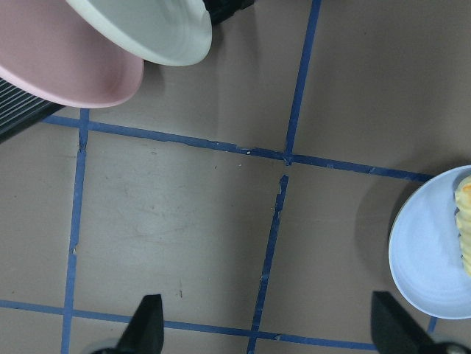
What lateral offset separates the plate at 430,276 from the gripper's fingertips?
Answer:
right 9.5 in
Along the approach axis, how far is the plate at 430,276 ahead of the jaws?
Answer:
about 10.9 in
